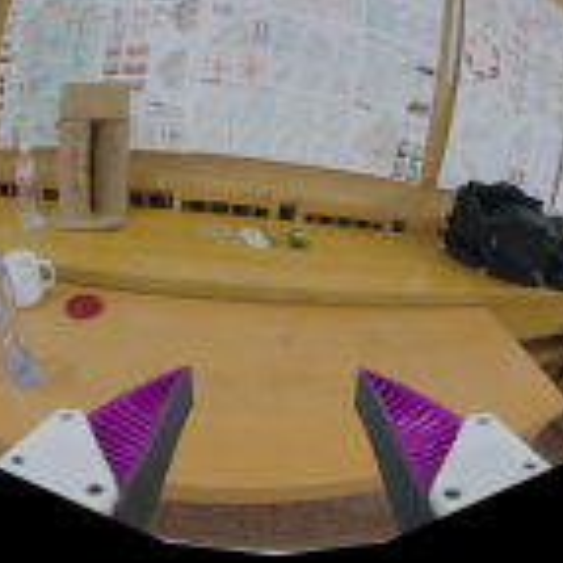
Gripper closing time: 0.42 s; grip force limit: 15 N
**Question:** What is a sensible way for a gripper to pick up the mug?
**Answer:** Grasp it gently by the handle or rim and keep it upright in case it contains liquid.

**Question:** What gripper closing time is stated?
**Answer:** 0.42 s

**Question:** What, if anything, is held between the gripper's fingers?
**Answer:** Nothing

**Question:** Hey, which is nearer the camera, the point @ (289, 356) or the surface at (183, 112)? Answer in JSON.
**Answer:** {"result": "point @ (289, 356)"}

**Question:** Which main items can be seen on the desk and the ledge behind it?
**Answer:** Mug, red disc, plastic bottles, cardboard box, black bag

